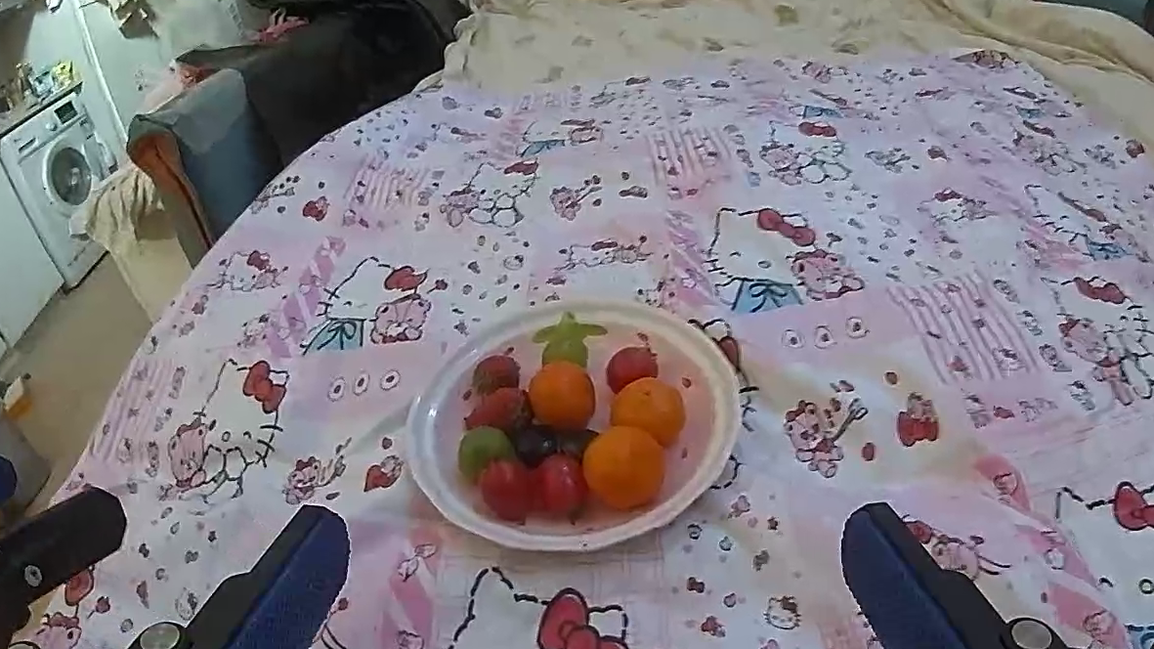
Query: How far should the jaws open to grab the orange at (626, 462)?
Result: 43 mm
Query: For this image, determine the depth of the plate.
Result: 383 mm
